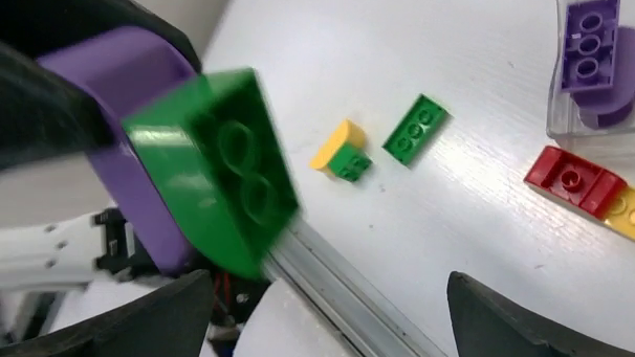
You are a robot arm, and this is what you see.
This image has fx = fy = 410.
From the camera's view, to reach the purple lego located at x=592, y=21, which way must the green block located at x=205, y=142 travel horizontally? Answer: Right
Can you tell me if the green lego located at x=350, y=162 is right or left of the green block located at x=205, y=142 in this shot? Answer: Right
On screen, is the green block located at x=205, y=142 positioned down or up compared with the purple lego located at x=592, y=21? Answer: Down
